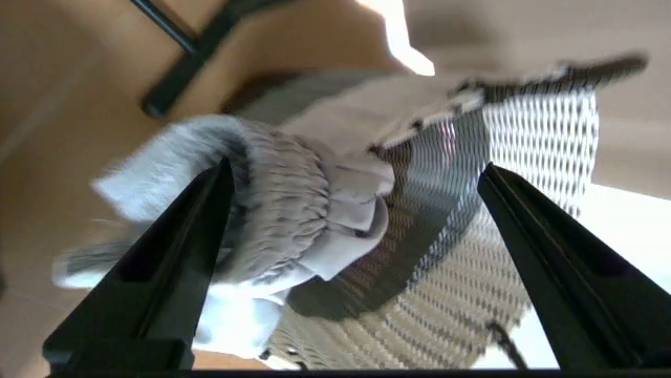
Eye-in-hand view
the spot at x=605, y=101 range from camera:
34.9 centimetres
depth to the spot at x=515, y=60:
38.4 centimetres
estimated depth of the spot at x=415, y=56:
46.4 centimetres
